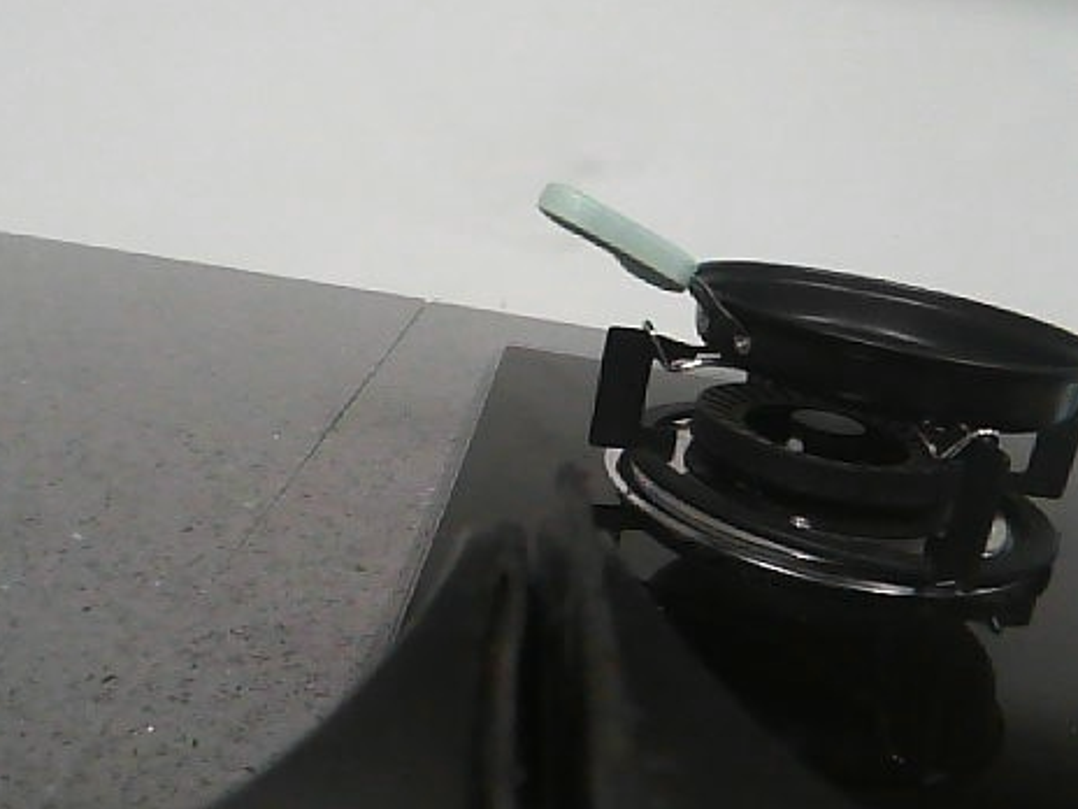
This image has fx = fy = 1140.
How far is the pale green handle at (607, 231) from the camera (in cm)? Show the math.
Actual size ≈ 6.3 cm
Opposite edges: (541, 192), (690, 281)
Size in the image = √((690 − 541)² + (281 − 192)²) = 174 px
Depth = focal length × actual size ÷ size in the image = 1140 × 6.3 ÷ 174 = 41.3 cm
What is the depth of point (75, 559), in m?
0.353
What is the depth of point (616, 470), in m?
0.460
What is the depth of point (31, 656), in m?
0.299
